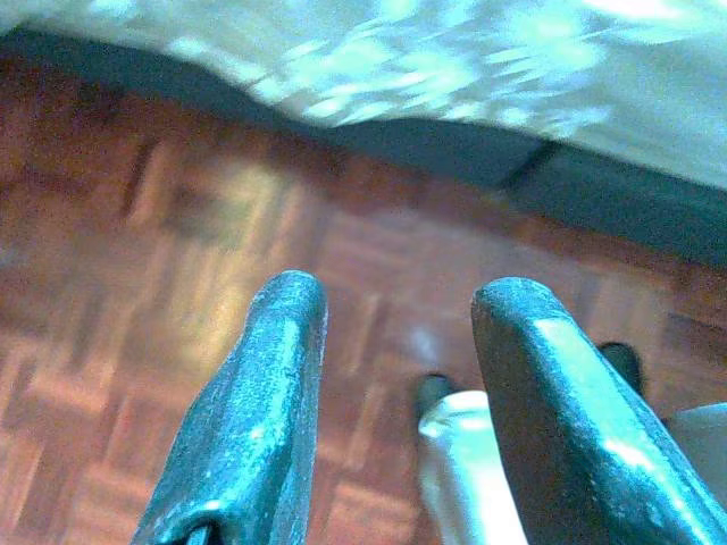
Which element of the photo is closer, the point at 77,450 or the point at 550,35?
the point at 550,35

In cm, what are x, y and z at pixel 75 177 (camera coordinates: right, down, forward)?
(-52.6, -17.4, 81.7)

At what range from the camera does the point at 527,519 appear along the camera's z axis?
7.6cm

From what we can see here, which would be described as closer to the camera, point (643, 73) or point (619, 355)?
point (643, 73)

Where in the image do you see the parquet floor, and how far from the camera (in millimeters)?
(172,285), 754 millimeters

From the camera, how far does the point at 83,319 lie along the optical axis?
0.782 meters

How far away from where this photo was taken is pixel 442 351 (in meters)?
0.699

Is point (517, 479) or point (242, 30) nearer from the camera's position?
point (517, 479)

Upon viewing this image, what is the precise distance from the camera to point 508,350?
82 millimetres

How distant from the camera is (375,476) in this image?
72.0 centimetres

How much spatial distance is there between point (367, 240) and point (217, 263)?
247mm

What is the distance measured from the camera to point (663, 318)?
0.673 m

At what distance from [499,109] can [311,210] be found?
400mm

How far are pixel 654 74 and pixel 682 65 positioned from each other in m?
0.015

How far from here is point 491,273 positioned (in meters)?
0.687

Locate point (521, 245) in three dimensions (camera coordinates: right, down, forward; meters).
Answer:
(0.231, -0.042, 0.685)

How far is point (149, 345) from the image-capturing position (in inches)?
29.68

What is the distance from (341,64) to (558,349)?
14.05 inches
